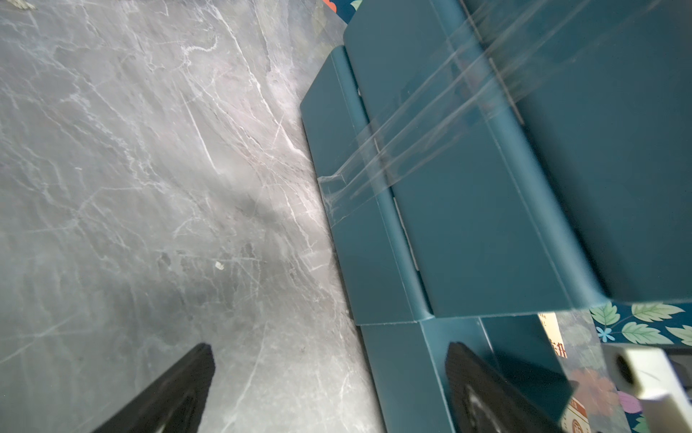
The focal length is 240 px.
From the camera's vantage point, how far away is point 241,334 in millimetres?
154

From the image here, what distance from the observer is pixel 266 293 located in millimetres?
171

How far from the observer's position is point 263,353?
0.518 ft

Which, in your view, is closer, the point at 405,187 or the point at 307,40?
the point at 405,187

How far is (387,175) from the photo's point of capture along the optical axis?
0.160 metres

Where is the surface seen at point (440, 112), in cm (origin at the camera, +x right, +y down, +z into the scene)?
(5.7, -5.3, 12.9)

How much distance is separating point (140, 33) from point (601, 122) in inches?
11.16

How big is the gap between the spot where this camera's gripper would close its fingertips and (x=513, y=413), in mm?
57

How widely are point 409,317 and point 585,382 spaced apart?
53.7 centimetres

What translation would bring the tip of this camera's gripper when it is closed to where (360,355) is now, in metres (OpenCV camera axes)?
(0.021, 0.054, 0.100)

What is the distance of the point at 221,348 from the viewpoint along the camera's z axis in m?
0.146

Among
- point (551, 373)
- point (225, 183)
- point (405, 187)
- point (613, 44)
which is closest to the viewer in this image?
point (613, 44)

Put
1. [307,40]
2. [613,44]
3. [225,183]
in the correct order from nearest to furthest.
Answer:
[613,44] < [225,183] < [307,40]

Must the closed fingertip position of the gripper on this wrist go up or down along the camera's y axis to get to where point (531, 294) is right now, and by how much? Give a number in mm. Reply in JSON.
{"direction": "up", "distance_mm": 21}

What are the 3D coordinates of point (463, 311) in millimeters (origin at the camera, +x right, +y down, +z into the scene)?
(67, 46, 125)

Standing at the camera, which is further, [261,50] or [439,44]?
[261,50]

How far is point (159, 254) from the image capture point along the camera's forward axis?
14.5cm

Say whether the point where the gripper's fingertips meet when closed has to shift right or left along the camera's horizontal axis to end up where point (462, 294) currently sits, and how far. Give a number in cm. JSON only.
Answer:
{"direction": "right", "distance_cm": 6.7}

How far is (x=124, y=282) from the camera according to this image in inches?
5.19

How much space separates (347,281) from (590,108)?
0.163 m

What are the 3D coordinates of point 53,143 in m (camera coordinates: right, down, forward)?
(-0.158, -0.040, 0.135)

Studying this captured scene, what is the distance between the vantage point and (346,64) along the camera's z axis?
19.2 centimetres

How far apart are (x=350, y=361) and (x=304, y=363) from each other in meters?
0.040

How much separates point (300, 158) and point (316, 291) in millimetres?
117

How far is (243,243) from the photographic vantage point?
175mm

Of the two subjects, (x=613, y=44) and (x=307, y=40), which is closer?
(x=613, y=44)

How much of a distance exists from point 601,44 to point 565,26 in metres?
0.014
